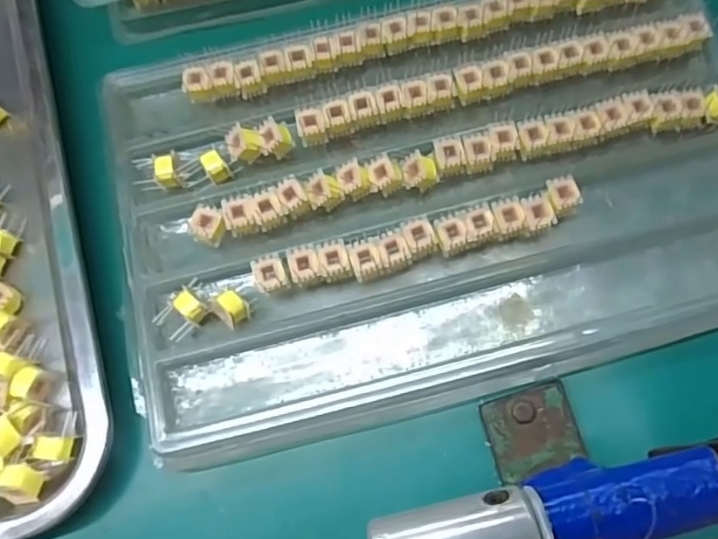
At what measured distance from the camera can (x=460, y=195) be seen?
30.1 cm

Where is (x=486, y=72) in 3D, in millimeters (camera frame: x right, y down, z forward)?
(65, -100, 300)

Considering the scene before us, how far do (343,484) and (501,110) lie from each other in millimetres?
210

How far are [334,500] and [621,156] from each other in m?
0.223

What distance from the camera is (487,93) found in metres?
0.302

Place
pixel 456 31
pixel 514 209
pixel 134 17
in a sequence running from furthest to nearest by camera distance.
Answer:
pixel 134 17
pixel 456 31
pixel 514 209

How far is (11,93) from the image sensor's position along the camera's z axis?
0.364 m

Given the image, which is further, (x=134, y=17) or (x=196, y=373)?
(x=134, y=17)

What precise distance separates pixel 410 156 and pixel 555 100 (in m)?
0.093

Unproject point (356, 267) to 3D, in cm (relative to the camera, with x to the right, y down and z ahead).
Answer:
(0.0, -0.1, 27.8)

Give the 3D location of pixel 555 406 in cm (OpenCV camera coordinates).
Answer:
(9.2, 6.4, 26.9)

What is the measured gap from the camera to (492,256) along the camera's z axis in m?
0.288

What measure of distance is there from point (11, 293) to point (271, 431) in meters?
0.150

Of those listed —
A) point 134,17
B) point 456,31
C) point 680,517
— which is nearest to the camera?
point 680,517

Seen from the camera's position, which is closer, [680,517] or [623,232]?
[680,517]

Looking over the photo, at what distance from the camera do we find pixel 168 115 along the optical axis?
0.336 meters

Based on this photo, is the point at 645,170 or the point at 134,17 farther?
the point at 134,17

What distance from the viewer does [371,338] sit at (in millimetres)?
285

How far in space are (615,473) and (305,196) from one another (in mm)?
190

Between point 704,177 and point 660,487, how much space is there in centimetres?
20.2

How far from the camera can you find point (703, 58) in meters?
0.306

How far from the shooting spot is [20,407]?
0.930 feet

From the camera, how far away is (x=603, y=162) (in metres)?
0.298
